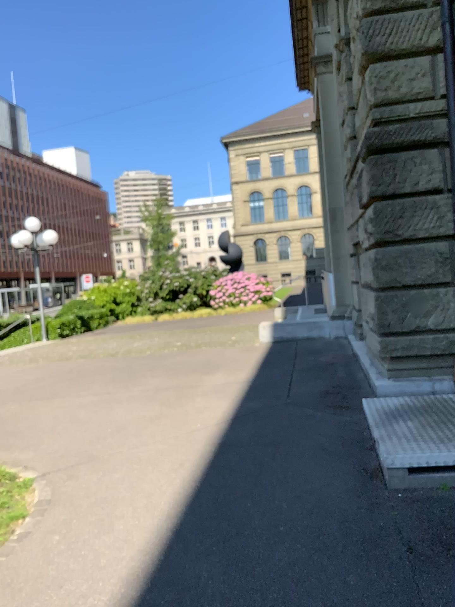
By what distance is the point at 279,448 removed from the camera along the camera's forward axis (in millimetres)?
4336

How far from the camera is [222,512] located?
132 inches

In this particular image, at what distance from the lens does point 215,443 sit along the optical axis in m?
4.61

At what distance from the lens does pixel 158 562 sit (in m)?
2.86

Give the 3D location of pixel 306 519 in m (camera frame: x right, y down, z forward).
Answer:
(0.49, 1.36, 3.14)

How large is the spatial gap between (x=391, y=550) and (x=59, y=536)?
6.59ft

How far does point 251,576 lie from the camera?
8.65 feet

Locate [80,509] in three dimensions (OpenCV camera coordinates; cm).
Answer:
(-102, 148, 356)

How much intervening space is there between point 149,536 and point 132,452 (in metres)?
1.43

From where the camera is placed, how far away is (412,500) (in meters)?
3.25

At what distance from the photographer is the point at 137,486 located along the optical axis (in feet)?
12.7

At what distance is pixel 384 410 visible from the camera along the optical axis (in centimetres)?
427

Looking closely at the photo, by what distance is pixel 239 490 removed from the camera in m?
3.62

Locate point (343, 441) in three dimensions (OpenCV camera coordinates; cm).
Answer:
(99, 122, 432)
